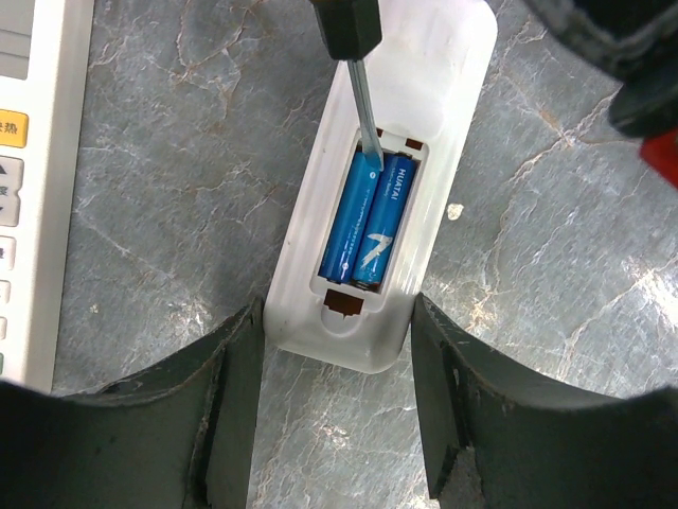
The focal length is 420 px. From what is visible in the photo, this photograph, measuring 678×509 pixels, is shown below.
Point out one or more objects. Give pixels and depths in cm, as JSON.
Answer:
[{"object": "white remote control", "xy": [424, 117], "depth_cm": 13.8}]

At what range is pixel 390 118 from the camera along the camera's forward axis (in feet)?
0.450

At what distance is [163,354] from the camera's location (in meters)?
0.148

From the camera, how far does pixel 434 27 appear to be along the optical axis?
136 mm

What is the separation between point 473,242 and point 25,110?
15.3 centimetres

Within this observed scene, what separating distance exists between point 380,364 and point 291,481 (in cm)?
6.2

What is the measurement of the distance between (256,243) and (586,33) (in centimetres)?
12.7

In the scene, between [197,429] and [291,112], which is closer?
[197,429]

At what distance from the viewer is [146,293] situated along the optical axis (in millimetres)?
146

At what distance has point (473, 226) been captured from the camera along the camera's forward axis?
0.163 metres

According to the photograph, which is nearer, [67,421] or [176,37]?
[67,421]

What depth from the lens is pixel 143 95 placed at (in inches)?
5.52

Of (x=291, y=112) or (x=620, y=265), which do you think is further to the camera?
(x=620, y=265)

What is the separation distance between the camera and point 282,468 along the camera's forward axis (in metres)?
0.159

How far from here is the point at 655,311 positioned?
18.0cm

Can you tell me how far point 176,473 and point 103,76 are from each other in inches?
5.13

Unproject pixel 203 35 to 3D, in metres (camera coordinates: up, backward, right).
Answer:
(0.076, -0.142, -0.049)

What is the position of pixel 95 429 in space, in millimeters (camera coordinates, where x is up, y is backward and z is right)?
(-20, -47, -29)
